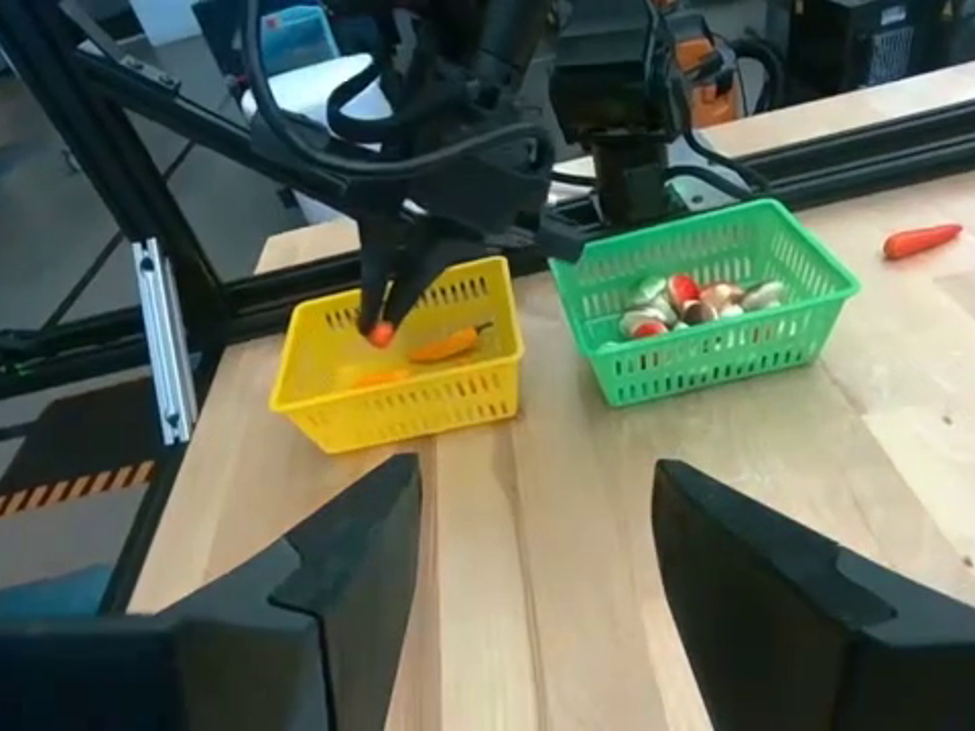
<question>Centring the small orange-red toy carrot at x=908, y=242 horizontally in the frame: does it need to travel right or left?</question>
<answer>left</answer>
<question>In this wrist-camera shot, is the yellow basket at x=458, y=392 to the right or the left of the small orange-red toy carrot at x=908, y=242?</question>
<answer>left</answer>
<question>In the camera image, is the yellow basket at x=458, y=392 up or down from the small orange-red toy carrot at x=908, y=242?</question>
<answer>down</answer>
